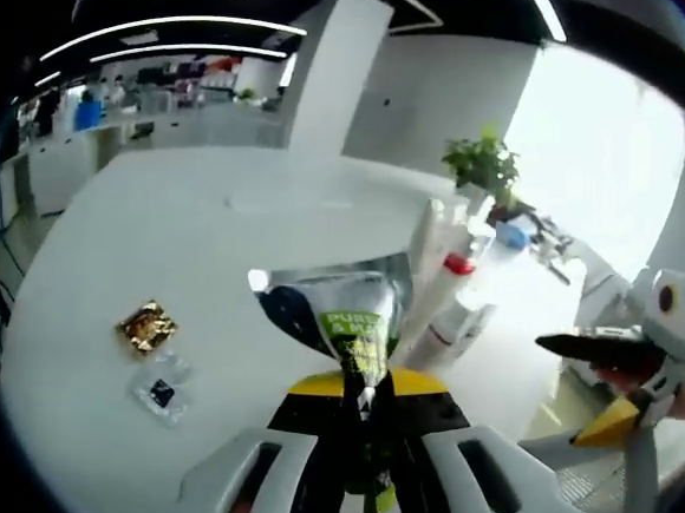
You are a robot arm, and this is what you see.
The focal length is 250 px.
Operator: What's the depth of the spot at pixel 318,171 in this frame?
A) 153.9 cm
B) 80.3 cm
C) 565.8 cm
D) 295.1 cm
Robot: B)
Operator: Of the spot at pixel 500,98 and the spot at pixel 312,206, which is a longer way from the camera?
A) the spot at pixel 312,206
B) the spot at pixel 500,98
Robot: B)
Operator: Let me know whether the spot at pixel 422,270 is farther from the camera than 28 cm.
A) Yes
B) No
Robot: B)
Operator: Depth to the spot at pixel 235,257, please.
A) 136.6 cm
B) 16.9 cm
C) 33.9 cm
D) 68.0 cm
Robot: C)
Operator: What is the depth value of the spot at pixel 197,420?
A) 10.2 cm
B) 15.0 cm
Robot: B)
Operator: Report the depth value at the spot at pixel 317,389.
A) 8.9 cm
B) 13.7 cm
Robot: A)
